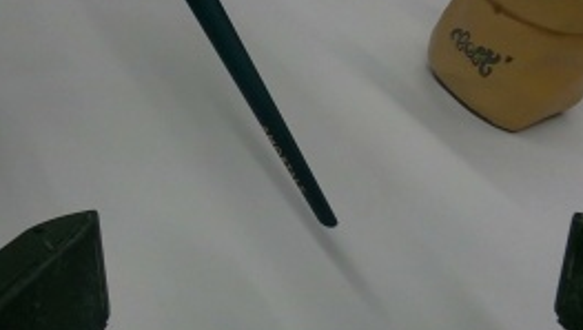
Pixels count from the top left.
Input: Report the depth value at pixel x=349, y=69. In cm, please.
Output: Maybe 28.4 cm.
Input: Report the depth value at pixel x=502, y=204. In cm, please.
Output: Maybe 21.8 cm.
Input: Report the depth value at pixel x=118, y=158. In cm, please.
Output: Maybe 22.4 cm.
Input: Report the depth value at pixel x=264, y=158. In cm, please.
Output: Maybe 22.9 cm.
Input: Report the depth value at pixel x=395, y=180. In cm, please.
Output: Maybe 22.4 cm.
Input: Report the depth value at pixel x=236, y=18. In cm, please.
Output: Maybe 31.5 cm.
